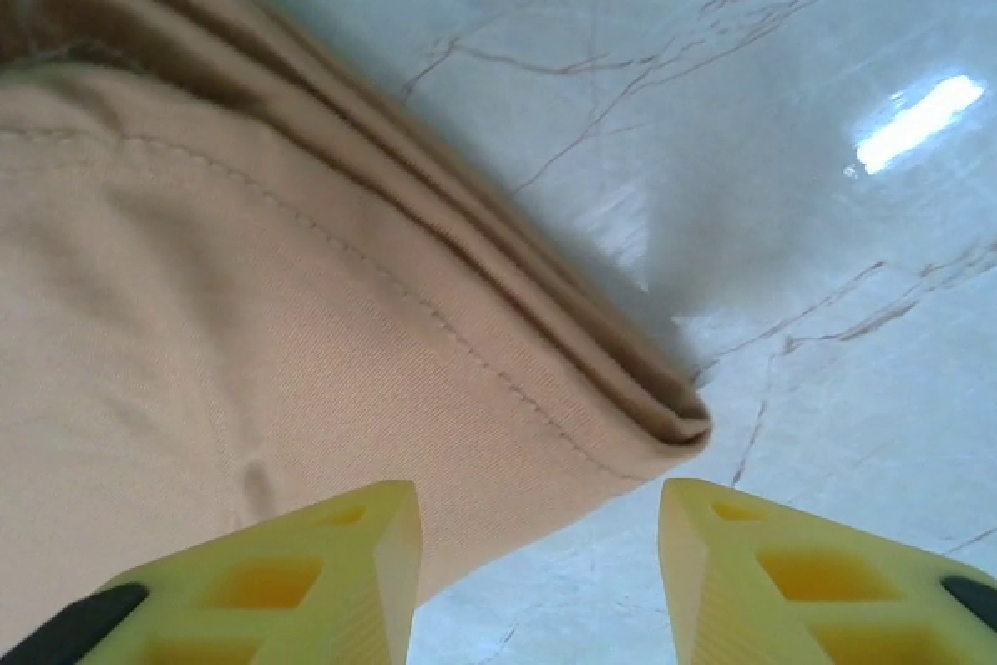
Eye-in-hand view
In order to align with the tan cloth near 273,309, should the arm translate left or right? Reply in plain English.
Horizontally, the tan cloth near 273,309 is offset from the gripper to the left.
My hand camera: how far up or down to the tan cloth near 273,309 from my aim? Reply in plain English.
In the wrist view, the vertical jog that puts the tool tip in line with the tan cloth near 273,309 is 1.7cm up.
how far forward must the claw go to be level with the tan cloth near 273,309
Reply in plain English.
The forward offset of the tan cloth near 273,309 from the gripper's fingertips along the approach axis is 2.8cm.
